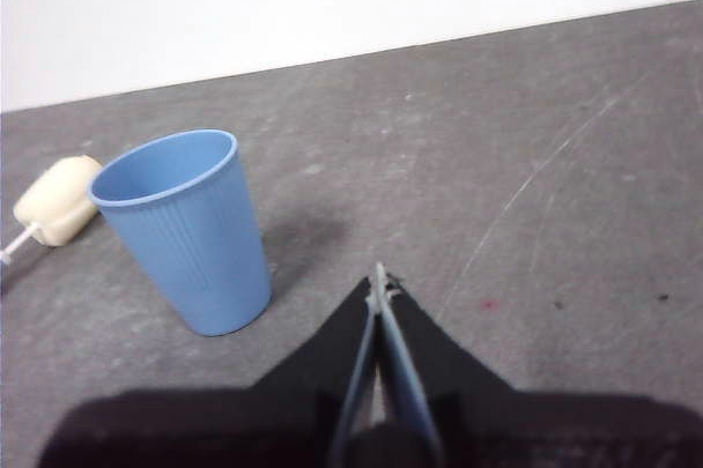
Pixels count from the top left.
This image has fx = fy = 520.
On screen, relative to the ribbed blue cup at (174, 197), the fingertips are lower.
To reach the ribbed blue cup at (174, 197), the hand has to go left.
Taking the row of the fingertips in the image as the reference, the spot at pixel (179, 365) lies below it.
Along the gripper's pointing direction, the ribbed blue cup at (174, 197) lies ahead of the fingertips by 124 millimeters.
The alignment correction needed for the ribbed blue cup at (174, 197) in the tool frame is 101 millimeters left and 24 millimeters down.
